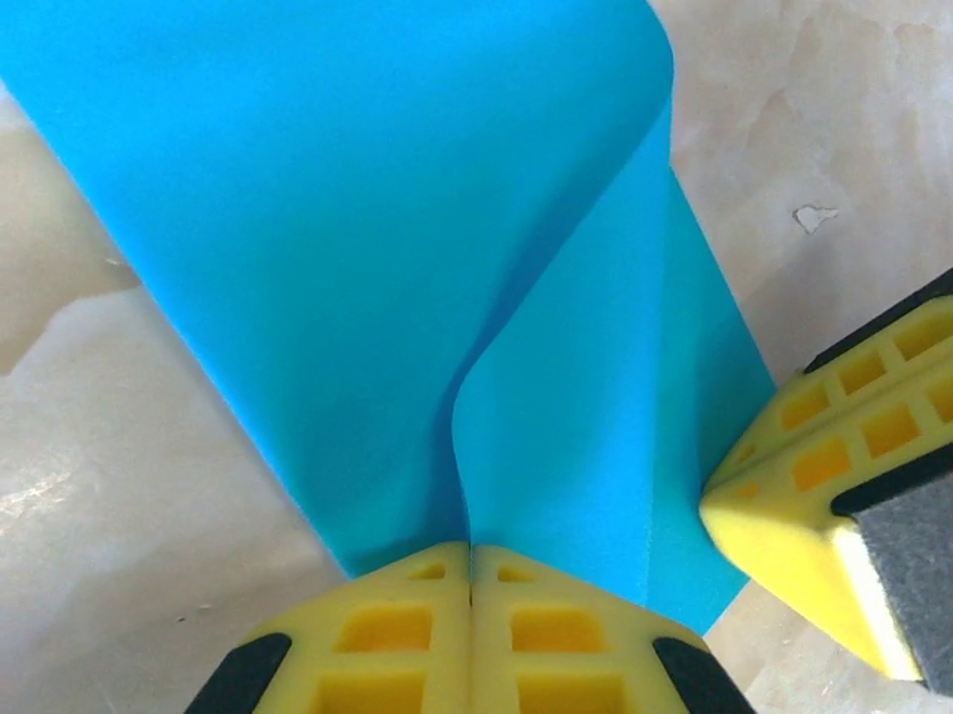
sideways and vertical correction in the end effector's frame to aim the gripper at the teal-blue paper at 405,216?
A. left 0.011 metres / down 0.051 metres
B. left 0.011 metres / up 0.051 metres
B
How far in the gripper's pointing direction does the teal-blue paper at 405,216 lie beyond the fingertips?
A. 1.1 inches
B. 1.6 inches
A
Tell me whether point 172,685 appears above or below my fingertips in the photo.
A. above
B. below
B
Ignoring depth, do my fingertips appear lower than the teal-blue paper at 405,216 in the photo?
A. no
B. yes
B
